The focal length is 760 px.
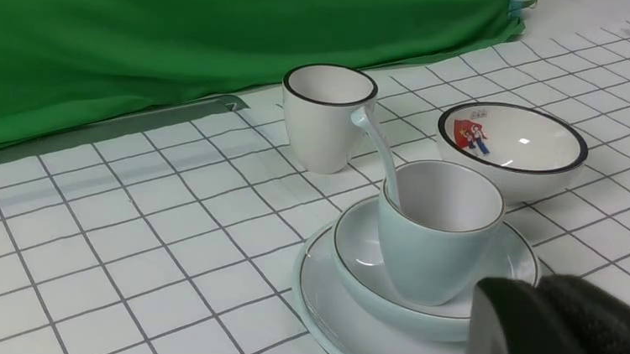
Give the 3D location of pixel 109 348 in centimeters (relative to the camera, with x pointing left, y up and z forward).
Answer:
(12.6, -10.6, 46.3)

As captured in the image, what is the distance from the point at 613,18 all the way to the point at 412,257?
28.38 inches

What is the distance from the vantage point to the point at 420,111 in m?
0.772

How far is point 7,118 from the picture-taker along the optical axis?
2.109ft

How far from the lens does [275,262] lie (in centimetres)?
54.8

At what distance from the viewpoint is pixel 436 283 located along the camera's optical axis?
48.8 cm

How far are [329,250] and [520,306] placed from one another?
1.409ft

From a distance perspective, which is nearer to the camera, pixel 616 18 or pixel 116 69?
pixel 116 69

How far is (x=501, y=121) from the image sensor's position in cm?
67.9

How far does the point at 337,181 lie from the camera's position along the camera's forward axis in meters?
0.646

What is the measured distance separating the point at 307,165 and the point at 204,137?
102 mm

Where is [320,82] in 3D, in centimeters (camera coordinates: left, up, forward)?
(-0.5, 8.1, 64.7)

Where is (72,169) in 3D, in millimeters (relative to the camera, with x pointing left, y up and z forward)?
(202, 6, 617)

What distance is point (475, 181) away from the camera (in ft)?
1.632

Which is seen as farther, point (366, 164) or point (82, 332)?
point (366, 164)

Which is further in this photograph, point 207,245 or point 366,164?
point 366,164

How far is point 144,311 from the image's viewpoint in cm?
49.3

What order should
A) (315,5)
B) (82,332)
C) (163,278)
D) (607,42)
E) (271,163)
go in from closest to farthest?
(82,332) → (163,278) → (271,163) → (315,5) → (607,42)

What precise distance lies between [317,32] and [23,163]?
335 mm

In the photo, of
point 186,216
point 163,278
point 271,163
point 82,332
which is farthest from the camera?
point 271,163

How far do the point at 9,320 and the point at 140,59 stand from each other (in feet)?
0.973

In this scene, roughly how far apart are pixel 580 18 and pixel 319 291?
70.2 centimetres

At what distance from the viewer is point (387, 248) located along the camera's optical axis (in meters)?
0.490
